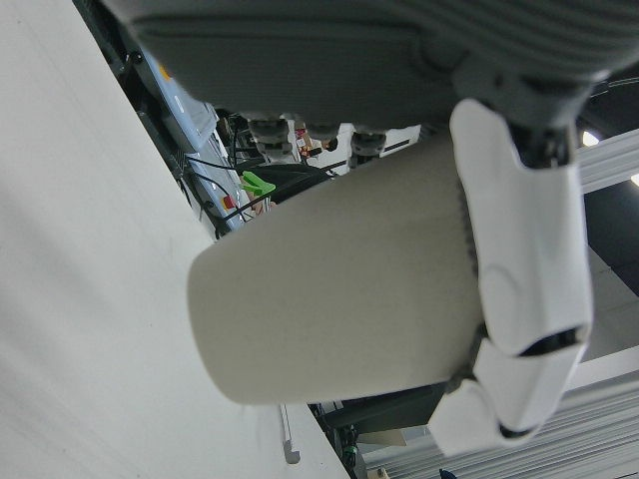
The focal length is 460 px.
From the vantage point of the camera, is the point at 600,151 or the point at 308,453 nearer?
the point at 600,151

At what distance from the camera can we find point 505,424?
0.092m

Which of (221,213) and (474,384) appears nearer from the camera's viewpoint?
(474,384)

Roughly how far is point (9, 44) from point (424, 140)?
0.372 metres

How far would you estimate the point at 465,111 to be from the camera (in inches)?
2.95

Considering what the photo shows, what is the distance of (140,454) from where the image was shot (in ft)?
1.136

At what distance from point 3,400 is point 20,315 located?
0.051 metres

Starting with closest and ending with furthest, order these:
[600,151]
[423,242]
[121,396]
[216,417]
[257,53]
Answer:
1. [257,53]
2. [423,242]
3. [121,396]
4. [216,417]
5. [600,151]

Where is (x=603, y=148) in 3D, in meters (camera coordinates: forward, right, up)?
(0.630, 0.386, 0.122)

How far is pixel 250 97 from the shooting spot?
0.089 metres

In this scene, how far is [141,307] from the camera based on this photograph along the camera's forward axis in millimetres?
416

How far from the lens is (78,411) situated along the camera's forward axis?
0.297 meters

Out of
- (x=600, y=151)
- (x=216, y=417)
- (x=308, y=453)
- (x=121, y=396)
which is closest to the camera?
(x=121, y=396)

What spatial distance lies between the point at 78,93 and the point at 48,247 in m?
0.182

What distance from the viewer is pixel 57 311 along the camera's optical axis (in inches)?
12.13

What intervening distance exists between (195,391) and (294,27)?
454mm

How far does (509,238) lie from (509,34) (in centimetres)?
3.1

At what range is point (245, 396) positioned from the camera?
131 mm

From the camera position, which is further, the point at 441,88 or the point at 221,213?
the point at 221,213

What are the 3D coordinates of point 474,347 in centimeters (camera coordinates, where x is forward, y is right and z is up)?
(9.9, 3.3, -2.4)

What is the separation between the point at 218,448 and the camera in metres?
0.477

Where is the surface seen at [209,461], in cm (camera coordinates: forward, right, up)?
(44.9, -10.9, -21.8)

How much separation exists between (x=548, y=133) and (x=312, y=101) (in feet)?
0.139
